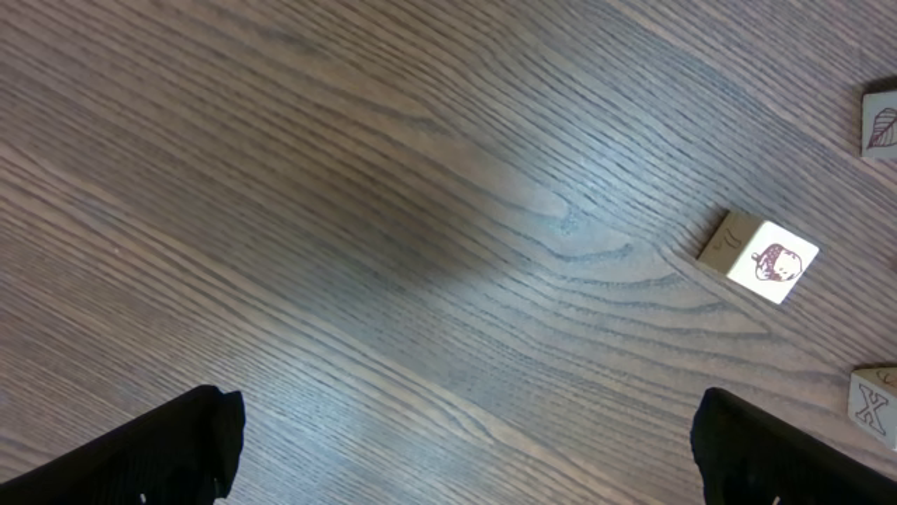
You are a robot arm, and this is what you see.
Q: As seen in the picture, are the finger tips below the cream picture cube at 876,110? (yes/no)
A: yes
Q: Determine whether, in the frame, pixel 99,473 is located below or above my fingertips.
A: below
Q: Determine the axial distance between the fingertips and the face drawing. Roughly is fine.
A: 11 cm
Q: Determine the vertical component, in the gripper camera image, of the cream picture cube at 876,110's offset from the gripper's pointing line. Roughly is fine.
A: up 4 cm
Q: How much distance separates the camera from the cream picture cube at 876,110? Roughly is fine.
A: 21 cm
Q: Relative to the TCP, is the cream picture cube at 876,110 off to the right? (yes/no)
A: yes
